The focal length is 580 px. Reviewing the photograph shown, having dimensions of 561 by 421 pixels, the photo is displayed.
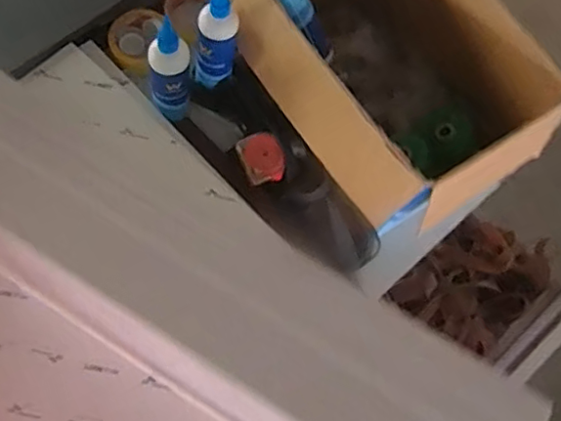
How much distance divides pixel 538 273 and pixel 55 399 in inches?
32.63

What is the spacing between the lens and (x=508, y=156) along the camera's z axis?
72.7 cm

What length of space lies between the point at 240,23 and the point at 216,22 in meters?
0.04

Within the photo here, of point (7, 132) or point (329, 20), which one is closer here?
point (7, 132)

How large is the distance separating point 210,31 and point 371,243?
14.28 inches

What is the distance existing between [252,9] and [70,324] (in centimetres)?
46.1

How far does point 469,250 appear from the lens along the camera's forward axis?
3.494 feet

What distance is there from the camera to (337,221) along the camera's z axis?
82.8 cm

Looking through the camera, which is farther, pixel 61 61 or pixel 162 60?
pixel 61 61

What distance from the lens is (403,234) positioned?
832 millimetres

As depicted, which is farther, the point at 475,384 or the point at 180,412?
the point at 180,412

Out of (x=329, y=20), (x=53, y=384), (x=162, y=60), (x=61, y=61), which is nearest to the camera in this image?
(x=53, y=384)

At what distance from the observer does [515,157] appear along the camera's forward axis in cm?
74.6

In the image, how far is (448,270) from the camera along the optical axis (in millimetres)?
1054

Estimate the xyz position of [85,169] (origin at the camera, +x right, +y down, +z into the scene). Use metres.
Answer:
(-0.109, -0.022, 0.306)

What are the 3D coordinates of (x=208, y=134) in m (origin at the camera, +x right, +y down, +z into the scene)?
(-0.111, -0.112, 0.845)

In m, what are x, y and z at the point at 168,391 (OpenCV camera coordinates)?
(-0.136, 0.214, 0.668)

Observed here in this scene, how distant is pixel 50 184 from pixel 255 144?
52.6cm

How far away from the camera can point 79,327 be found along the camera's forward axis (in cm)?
66.8

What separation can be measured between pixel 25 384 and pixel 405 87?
2.294ft

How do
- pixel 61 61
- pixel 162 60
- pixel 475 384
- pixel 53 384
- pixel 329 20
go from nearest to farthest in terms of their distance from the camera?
pixel 475 384, pixel 53 384, pixel 162 60, pixel 61 61, pixel 329 20

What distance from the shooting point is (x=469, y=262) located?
1.05m

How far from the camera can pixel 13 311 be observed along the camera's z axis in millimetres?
675
